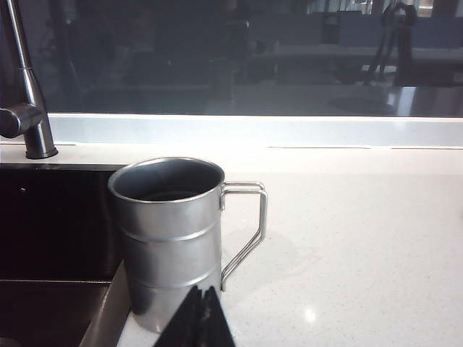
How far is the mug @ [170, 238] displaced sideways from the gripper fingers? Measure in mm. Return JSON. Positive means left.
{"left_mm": 32}
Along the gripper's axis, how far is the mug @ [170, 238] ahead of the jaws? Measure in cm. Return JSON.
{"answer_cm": 8.5}
